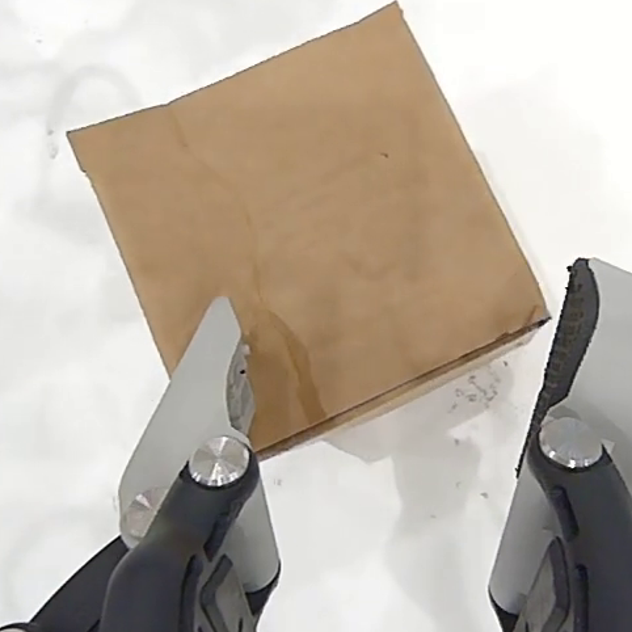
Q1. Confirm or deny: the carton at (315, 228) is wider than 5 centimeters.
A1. Yes

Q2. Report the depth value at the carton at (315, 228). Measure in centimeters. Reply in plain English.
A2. The carton at (315, 228) appears at a camera distance of 13.0 centimeters.

